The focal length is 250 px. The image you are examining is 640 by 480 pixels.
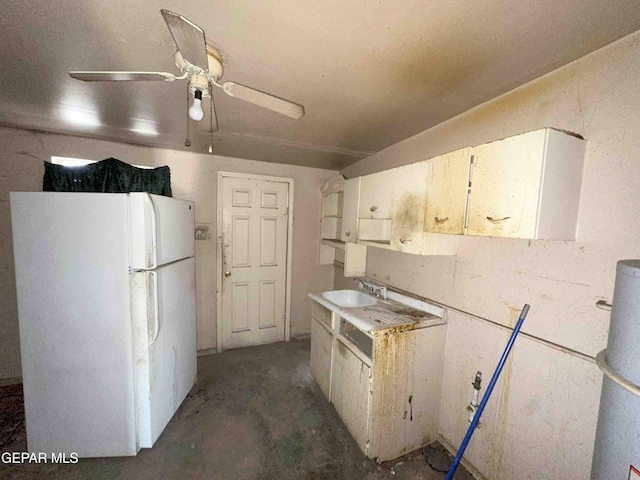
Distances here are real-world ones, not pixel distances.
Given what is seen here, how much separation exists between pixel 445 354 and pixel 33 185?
391 cm

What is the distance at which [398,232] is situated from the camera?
1790mm

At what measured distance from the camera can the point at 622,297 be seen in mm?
760

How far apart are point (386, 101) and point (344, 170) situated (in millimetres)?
1840

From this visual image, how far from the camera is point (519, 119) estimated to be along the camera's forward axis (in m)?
1.39

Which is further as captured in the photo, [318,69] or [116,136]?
[116,136]

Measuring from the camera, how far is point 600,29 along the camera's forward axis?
966 millimetres

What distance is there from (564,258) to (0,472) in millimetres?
3472

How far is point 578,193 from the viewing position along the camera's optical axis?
45.4 inches

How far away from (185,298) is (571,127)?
9.10 feet

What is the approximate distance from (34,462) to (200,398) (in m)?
1.00

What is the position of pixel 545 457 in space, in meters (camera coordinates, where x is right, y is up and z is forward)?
(1.16, -1.12, 1.27)

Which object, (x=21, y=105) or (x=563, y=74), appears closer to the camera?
(x=563, y=74)

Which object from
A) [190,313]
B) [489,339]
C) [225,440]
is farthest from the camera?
[190,313]

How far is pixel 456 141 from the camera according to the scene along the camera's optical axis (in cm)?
176

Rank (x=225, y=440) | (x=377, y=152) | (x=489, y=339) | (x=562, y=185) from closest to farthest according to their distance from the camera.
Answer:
(x=562, y=185), (x=489, y=339), (x=225, y=440), (x=377, y=152)

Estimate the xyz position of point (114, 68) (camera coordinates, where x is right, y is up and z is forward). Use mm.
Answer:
(-1084, 905, 1297)

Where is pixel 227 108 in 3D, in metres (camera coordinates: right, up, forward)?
(-0.66, 0.94, 1.75)

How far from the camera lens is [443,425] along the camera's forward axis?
5.96 feet

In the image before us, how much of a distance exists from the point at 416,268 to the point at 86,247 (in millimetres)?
2341

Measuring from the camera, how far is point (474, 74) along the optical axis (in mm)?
1265

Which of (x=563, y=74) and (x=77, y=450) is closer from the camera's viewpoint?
(x=563, y=74)

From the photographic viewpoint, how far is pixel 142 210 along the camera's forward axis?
5.05 ft
